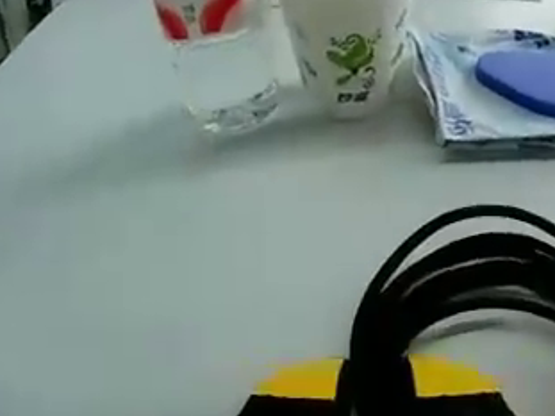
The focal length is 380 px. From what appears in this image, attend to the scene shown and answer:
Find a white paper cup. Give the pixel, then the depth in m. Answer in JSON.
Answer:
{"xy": [348, 27], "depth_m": 0.153}

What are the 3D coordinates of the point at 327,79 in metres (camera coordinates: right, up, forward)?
(0.023, 0.064, 0.181)

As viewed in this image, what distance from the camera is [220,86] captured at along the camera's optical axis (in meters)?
0.186

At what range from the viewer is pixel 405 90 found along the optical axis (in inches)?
8.35

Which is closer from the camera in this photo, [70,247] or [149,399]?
[149,399]

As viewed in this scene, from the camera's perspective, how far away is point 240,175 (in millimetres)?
192

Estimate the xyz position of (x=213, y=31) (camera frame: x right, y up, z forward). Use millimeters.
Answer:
(-33, 78, 157)

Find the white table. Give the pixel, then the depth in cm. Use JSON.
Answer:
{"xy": [61, 268], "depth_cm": 17.9}

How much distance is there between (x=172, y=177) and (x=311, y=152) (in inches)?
3.04

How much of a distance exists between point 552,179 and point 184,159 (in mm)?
198

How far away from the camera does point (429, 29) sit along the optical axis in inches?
10.18

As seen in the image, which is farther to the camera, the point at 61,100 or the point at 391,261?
the point at 61,100

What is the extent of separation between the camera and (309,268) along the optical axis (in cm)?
15.3

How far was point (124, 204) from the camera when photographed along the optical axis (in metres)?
0.197

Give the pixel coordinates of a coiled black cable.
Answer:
[507, 286]

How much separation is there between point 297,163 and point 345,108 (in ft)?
0.131

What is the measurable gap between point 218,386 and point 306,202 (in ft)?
0.294

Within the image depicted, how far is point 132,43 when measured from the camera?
1.106 feet

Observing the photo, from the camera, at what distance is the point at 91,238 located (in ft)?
0.614

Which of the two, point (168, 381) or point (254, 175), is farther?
point (254, 175)
